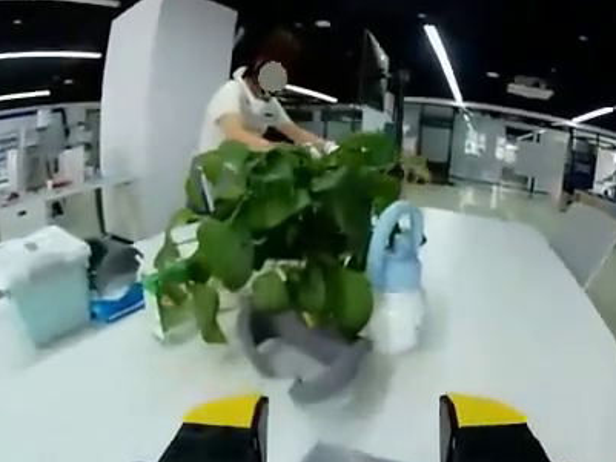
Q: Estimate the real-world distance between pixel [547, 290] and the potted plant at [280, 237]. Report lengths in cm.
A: 62.9
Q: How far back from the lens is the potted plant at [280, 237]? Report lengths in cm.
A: 36.2
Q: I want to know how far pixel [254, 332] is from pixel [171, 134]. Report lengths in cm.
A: 298.9
